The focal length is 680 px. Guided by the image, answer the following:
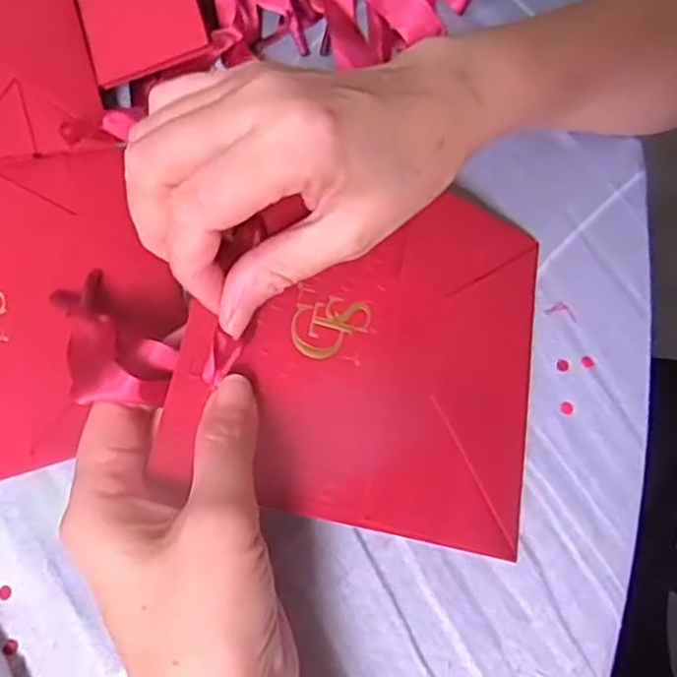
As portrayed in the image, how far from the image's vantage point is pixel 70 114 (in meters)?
0.31

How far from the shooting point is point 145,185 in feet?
0.68

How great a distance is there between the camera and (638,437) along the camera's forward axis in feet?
0.90

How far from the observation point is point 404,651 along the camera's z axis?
0.25 meters

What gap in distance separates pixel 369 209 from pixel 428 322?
0.195 feet

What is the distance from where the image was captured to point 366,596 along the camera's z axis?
0.841ft

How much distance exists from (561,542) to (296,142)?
0.593 ft

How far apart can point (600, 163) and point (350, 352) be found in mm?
163

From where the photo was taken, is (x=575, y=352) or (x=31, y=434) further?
(x=575, y=352)

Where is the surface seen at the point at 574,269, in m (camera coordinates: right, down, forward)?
(0.106, -0.031, 0.304)

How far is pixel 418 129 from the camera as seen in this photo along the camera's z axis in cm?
22.3

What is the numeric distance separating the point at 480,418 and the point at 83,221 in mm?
192

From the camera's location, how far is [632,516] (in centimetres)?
26.4

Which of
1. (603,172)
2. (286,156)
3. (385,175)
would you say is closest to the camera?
(286,156)

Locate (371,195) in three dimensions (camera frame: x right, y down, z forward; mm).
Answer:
(11, -47, 223)

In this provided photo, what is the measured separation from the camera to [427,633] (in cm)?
25.2

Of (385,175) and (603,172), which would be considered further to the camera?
(603,172)

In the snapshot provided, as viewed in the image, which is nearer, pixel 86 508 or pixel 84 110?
pixel 86 508

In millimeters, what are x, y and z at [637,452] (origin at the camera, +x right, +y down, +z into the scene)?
(121, 46, 273)

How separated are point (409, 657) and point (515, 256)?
16.8 cm

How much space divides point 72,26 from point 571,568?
12.73 inches

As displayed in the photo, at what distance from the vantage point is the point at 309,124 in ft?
0.65

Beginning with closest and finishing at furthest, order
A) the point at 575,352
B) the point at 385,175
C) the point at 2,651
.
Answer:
the point at 385,175
the point at 2,651
the point at 575,352
